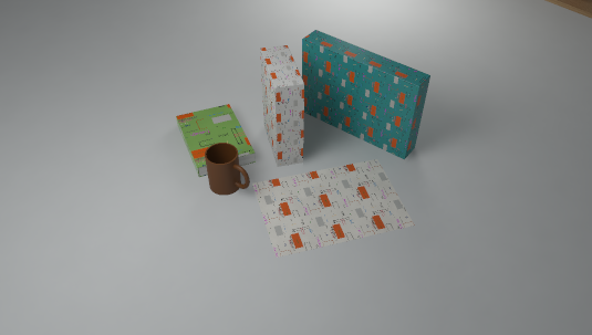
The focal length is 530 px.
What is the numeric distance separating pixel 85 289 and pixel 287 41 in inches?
36.65

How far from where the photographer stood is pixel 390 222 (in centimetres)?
110.1

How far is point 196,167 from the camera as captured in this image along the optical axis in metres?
1.191

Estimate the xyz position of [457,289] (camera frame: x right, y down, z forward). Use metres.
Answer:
(0.304, 0.229, 0.984)

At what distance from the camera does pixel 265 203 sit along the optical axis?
1.139m

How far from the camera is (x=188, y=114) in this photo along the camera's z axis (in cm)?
130.9

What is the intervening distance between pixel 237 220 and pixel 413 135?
0.443m

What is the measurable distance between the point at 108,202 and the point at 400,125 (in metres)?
0.646

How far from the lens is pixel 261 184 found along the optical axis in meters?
1.181

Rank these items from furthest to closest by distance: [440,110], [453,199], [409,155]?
[440,110]
[409,155]
[453,199]

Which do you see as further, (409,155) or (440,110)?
(440,110)

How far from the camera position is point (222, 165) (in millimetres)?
1096

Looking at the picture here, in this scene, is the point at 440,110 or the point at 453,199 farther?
the point at 440,110

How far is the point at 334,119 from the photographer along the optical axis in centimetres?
131.0

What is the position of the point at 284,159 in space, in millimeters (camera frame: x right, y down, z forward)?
(-24, -17, 1211)

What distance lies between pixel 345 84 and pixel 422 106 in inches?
7.10

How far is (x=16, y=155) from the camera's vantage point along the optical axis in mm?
1244

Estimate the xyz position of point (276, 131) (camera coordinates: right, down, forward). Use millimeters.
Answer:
(-42, -78, 1150)

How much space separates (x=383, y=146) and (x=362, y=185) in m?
0.132

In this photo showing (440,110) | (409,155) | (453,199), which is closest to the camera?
(453,199)

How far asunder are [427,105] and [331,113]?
0.275 metres

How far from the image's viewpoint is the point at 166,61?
1524mm
